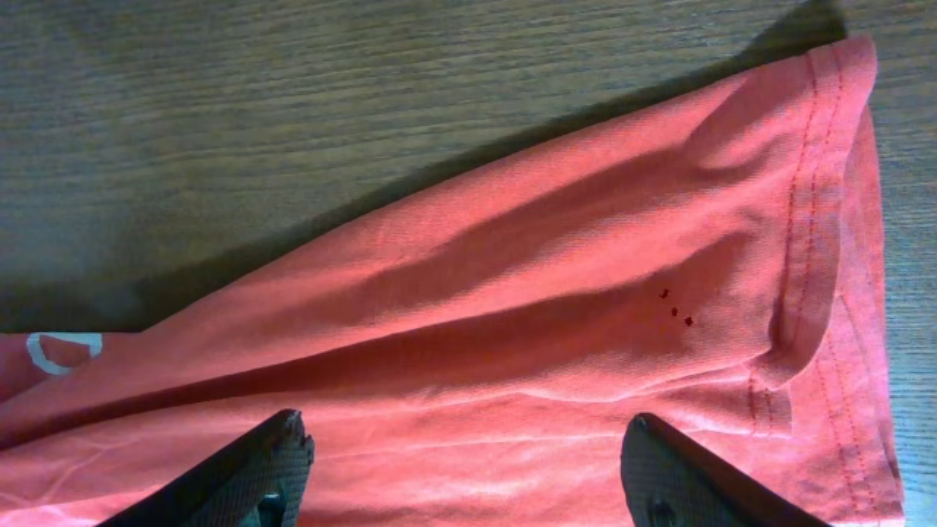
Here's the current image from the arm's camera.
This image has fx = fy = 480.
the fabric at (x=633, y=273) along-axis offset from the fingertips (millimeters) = 94
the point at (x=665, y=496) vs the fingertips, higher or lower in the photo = lower
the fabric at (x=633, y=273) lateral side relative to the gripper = right
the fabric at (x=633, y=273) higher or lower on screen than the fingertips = higher
